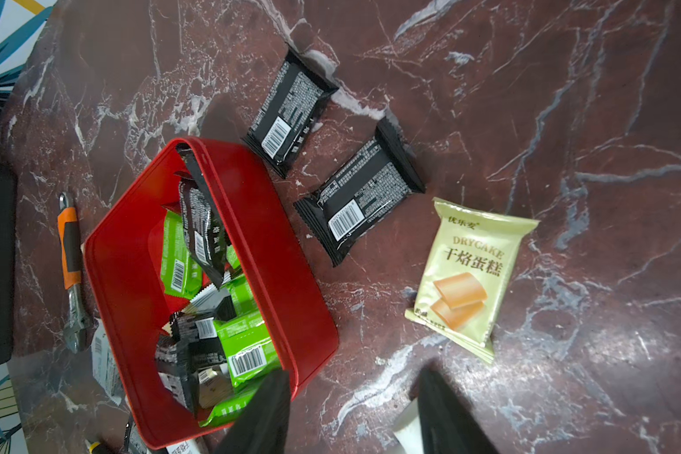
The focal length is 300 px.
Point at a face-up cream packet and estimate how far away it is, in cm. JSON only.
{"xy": [477, 239], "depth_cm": 16.6}
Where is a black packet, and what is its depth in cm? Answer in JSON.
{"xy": [378, 177], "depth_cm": 19.0}
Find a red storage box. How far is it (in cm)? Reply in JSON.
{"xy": [136, 306], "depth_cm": 29.3}
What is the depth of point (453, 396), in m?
0.080
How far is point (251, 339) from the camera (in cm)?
21.7
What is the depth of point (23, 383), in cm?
52.3
